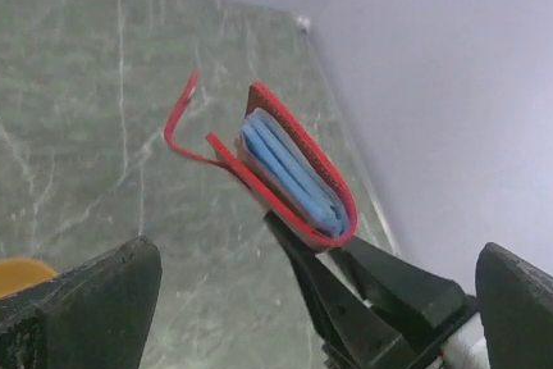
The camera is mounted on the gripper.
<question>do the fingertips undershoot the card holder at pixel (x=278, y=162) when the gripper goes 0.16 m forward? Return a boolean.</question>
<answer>False</answer>
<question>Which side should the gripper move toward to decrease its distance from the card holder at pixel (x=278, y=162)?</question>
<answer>Left</answer>
